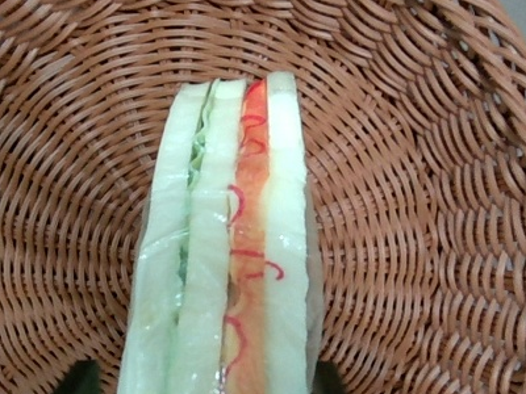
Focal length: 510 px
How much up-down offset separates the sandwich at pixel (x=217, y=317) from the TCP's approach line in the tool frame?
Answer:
3.0cm up
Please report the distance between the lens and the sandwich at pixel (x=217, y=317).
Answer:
13.6cm
